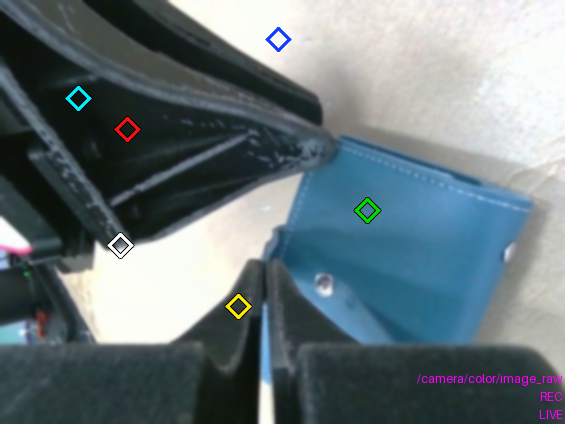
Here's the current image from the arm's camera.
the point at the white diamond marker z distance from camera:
14.2 centimetres
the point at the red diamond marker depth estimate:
12.3 centimetres
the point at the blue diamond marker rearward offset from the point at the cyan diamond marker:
7.9 centimetres
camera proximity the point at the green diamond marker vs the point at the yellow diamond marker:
the point at the yellow diamond marker
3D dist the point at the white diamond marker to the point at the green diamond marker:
8.4 centimetres
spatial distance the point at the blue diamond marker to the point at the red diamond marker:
9.3 centimetres
